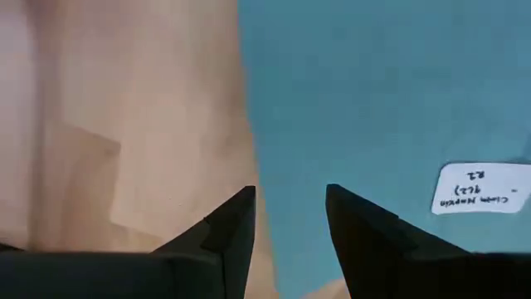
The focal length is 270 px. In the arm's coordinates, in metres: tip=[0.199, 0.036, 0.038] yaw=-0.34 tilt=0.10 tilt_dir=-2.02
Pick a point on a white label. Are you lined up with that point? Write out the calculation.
White label: pixel (479, 187)
Going straight down, the gripper lands at: (287, 151)
Error right in the picture ~ 0.113 m
Error up in the picture ~ -0.020 m
Picture right, in the arm's axes = (cos(yaw), sin(yaw)) = (cos(-0.34), sin(-0.34)) = (0.943, -0.333)
Picture up, in the arm's axes = (-sin(yaw), cos(yaw)) = (0.333, 0.943)
Move = error right * picture right + error up * picture up = 0.113 * (0.943, -0.333) + (-0.020) * (0.333, 0.943) = (0.100, -0.056) m
New position = tip + move = (0.199, 0.036) + (0.100, -0.056) = (0.299, -0.020) m
Length of the move = sqrt(0.100**2 + (-0.056)**2) = 0.115 m
Lined up (within 0.02 m)? 0.115 >= 0.02, so no
